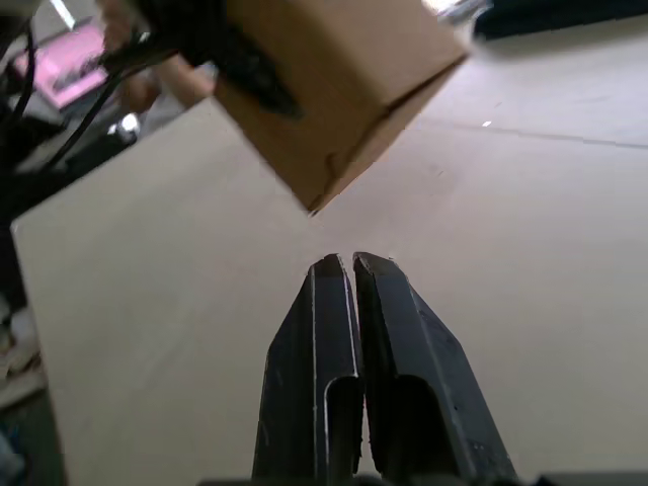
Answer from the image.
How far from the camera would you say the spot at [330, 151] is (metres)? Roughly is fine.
The camera is 0.20 m from the spot at [330, 151].
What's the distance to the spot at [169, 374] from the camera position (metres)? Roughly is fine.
Approximately 0.27 m.
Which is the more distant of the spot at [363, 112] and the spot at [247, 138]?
The farther one is the spot at [247, 138].
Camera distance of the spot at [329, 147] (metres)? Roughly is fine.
The spot at [329, 147] sits about 0.20 m away.
